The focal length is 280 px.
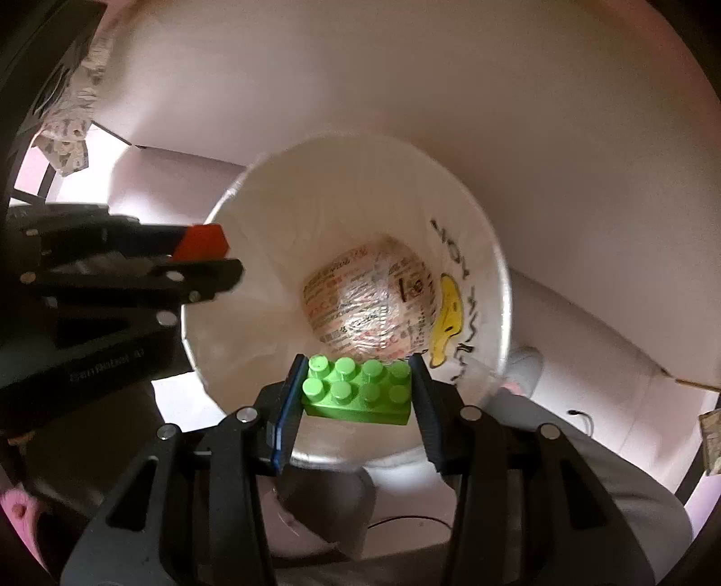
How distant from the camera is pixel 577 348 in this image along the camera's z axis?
1.233ft

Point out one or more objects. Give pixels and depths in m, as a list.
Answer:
- green studded brick (358, 390): 0.100 m
- shoe (522, 369): 0.372 m

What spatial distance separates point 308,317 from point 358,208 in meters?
0.205

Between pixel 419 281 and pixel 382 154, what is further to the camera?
pixel 419 281

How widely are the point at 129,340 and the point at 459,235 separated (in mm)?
225

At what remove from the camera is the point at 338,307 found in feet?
1.505

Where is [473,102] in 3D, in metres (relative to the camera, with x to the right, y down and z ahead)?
(0.072, -0.121, 0.131)

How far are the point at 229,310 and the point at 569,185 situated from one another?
1.046ft

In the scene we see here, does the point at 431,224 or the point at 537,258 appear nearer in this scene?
the point at 431,224

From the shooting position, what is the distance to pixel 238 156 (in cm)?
39.9

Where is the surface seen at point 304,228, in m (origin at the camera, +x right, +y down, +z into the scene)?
(-0.062, -0.078, 0.309)

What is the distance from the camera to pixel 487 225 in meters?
0.162

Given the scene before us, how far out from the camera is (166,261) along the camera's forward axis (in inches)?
3.68

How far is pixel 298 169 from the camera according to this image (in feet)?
0.698

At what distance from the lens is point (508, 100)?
0.370ft

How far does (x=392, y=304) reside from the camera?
442mm

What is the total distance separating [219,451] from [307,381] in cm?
4.6

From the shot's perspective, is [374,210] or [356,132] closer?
[356,132]
